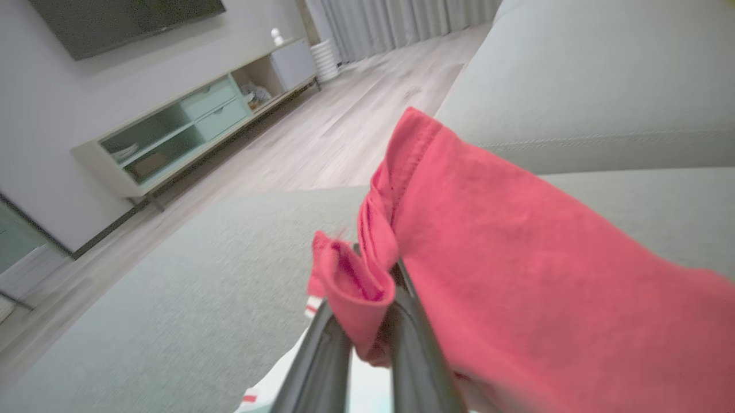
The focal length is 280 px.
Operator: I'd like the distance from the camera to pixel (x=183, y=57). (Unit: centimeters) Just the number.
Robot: 202
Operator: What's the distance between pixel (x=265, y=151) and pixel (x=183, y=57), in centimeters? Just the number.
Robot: 99
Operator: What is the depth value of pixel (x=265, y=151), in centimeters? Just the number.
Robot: 192
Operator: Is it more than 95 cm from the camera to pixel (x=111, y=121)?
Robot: Yes
